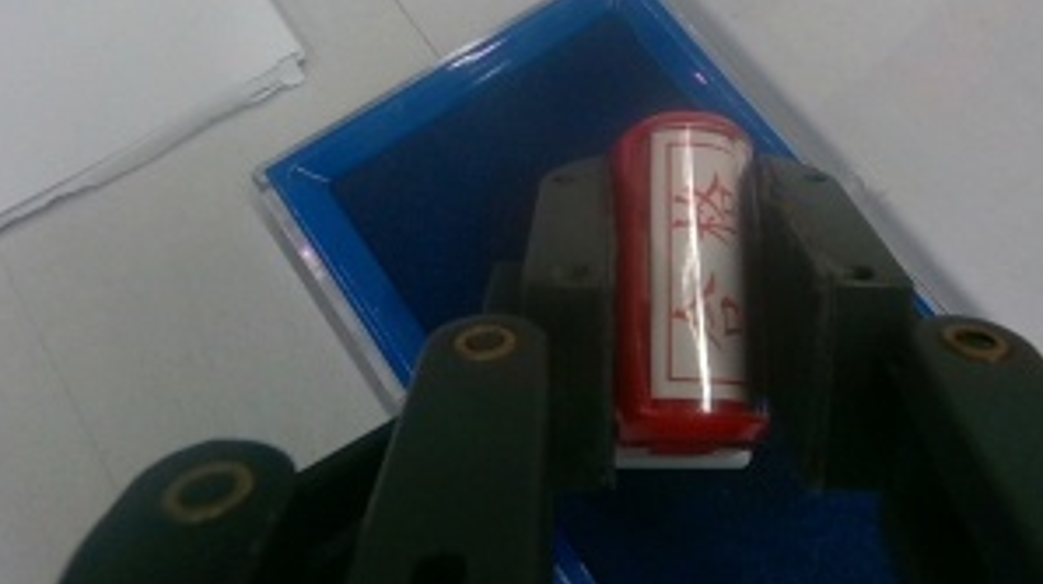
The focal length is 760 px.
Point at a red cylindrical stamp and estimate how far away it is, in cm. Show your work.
Position in the image: (680, 155)
Endpoints: (686, 113), (691, 452)
Span in the image = sqrt((691 - 686)**2 + (452 - 113)**2) = 339 px
Real span ~ 4.1 cm
Depth = focal length * real span / span in the image = 760 * 4.1 / 339 = 9.2 cm
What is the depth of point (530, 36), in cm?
15.2
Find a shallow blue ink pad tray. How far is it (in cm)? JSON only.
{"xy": [400, 194], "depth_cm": 13.8}
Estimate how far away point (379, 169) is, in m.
0.139
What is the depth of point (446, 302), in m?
0.132
